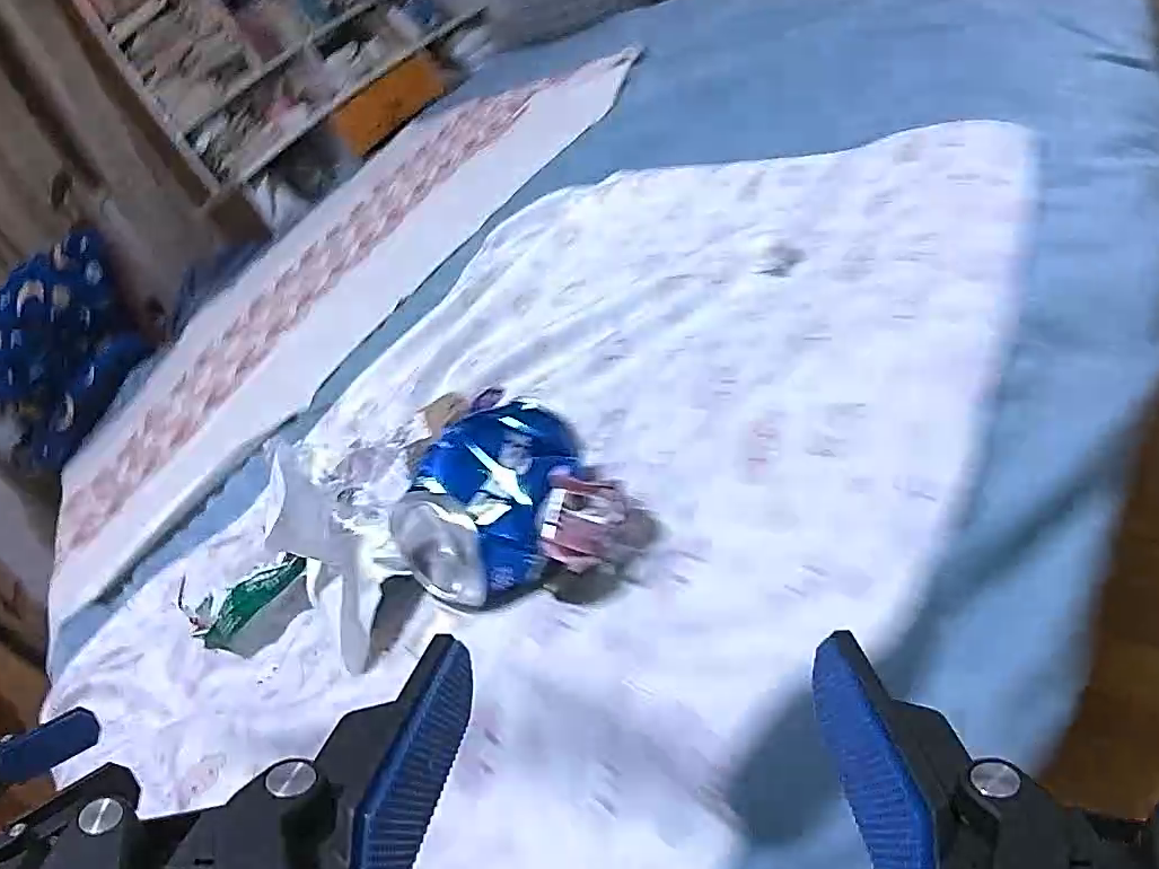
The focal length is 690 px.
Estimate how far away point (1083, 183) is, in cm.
35.4
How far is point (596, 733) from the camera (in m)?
0.23
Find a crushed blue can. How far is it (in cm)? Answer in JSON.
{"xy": [489, 512], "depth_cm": 30.7}
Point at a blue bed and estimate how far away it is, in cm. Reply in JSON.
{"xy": [867, 38], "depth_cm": 67.1}
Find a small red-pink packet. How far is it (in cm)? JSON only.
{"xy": [585, 529], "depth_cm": 29.3}
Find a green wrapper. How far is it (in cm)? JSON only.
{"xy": [252, 603], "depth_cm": 38.2}
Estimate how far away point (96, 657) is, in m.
0.44
